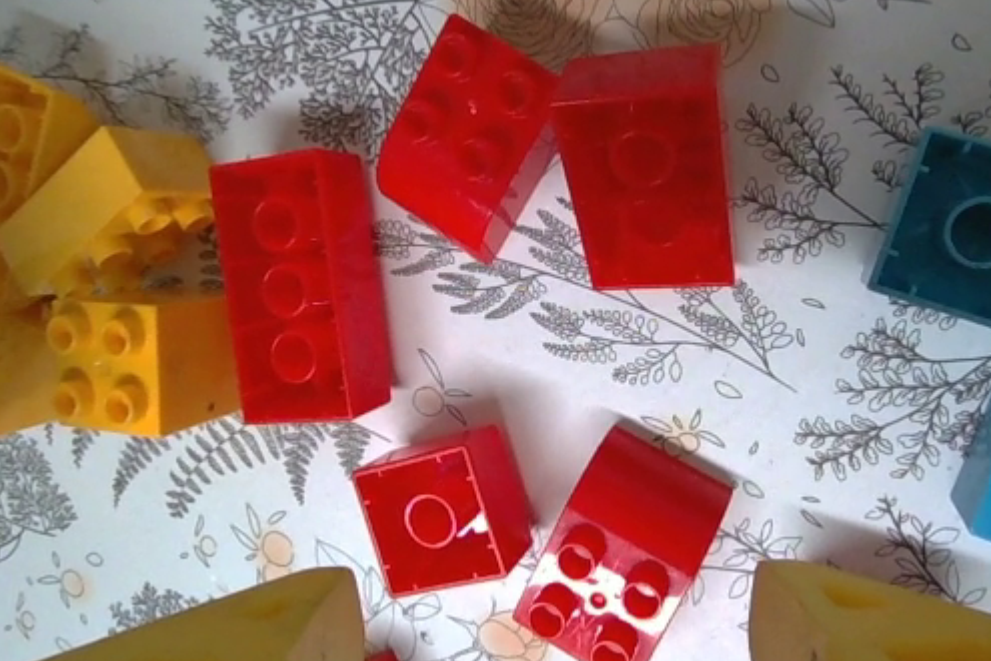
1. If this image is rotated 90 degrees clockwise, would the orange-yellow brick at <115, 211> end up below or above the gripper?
Above.
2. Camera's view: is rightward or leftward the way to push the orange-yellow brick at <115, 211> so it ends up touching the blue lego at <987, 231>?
Rightward.
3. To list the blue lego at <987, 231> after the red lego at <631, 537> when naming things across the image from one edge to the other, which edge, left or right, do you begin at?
Left.
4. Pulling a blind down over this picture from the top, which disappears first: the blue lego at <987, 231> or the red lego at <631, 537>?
The blue lego.
